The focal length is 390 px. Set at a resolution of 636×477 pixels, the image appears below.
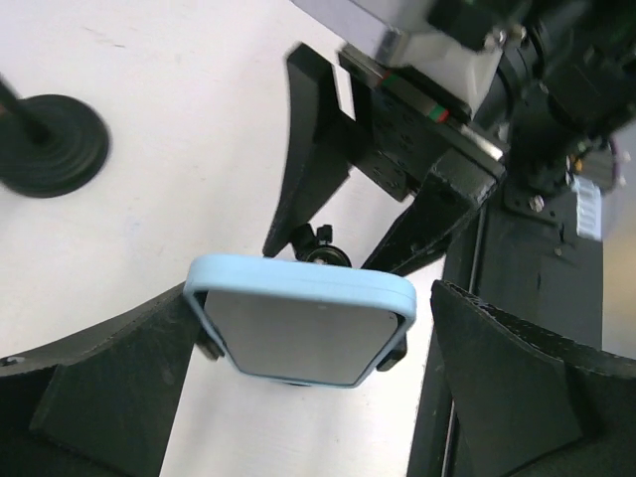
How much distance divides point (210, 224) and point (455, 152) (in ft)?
0.939

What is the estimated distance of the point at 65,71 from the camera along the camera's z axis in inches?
16.59

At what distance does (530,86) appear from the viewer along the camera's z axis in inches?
7.23

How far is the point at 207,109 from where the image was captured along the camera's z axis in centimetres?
42.5

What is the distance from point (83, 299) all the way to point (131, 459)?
0.298 meters

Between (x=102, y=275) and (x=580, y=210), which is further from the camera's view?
(x=580, y=210)

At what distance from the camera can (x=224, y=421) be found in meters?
0.323

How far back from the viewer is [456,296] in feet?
0.404

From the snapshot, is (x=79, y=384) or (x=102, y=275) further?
(x=102, y=275)

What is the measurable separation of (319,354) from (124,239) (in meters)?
0.273

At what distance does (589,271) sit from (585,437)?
417 mm

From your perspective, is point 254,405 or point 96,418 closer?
point 96,418

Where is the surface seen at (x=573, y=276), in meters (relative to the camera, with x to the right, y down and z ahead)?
(0.263, 0.033, 0.400)

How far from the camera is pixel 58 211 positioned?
1.204 ft

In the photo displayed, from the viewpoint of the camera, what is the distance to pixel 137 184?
1.266 feet

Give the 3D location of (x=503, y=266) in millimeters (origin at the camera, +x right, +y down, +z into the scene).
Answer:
(187, 22, 396)

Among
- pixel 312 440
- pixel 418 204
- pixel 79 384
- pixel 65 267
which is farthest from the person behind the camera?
pixel 65 267

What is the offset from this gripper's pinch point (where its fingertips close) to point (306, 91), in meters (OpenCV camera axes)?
(-0.004, -0.082, 0.017)

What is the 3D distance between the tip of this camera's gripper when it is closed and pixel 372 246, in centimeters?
24.8

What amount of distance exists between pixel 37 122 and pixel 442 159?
38.3 centimetres

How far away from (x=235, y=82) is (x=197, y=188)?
13.9 centimetres

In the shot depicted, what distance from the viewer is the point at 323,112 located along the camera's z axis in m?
0.175

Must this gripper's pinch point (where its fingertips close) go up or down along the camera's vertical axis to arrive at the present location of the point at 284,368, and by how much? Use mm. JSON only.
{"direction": "down", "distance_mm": 47}

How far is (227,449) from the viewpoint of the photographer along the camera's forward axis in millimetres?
316

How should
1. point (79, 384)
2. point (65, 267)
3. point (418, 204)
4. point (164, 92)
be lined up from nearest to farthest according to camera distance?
point (79, 384) < point (418, 204) < point (65, 267) < point (164, 92)

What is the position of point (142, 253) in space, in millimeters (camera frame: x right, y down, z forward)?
(-166, 8, 363)

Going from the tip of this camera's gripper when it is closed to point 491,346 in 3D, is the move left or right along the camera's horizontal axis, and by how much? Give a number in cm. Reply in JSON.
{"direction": "right", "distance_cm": 4.4}
